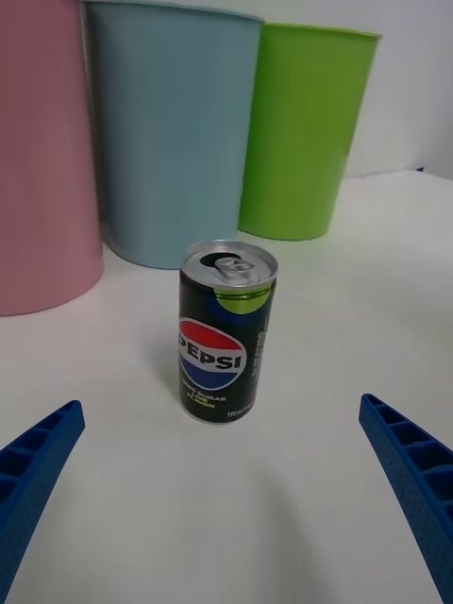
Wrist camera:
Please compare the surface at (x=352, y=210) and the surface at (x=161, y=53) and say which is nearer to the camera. surface at (x=161, y=53)
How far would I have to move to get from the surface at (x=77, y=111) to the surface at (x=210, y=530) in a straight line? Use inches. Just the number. 11.5
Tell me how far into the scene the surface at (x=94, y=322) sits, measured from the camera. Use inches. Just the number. 12.3
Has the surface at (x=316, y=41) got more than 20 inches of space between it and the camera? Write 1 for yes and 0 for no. 0
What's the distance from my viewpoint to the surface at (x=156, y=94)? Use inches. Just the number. 11.6
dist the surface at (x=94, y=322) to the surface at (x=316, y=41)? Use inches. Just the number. 13.2
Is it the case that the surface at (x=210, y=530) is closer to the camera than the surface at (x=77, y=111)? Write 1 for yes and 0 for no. 1
